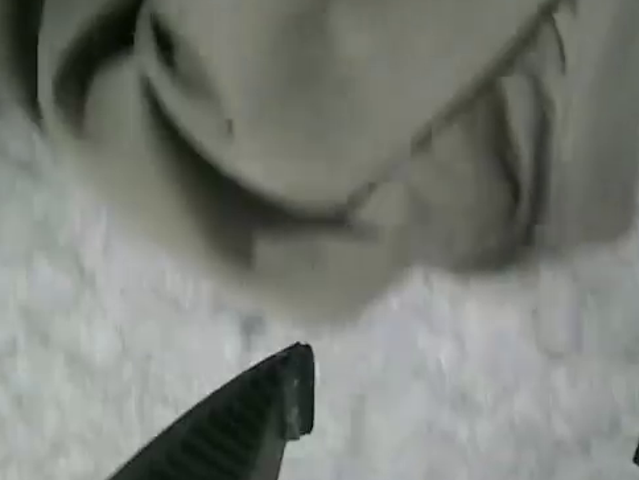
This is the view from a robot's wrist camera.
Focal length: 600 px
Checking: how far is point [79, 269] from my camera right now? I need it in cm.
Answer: ~20.3 cm
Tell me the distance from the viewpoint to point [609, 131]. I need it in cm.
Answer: ~18.9 cm
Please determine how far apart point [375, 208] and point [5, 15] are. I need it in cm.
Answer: ~12.4 cm
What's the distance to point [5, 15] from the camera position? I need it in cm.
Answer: ~18.0 cm
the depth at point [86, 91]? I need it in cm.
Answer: ~19.0 cm
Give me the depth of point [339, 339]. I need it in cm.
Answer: ~21.3 cm
